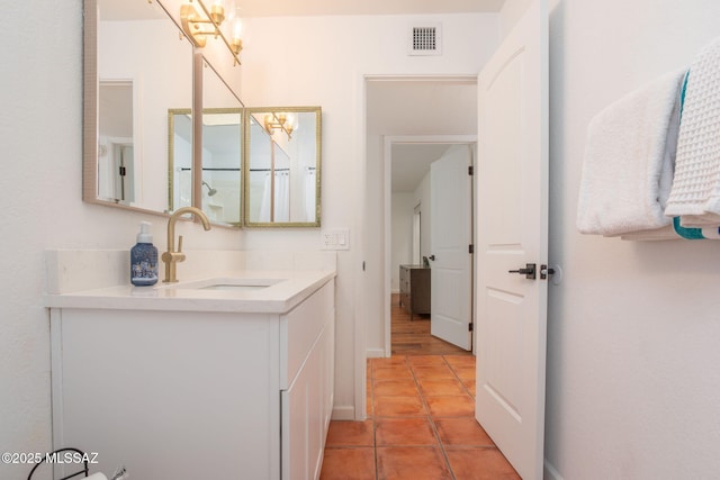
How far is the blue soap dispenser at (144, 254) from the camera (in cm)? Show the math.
Edge pixels: (144, 221), (144, 286)
Real size ≈ 19.6 cm
Apparent size = 286 - 221 = 65 px
Focal length ≈ 320 px
Depth = focal length * real size / apparent size = 320 * 19.6 / 65 = 96.5 cm
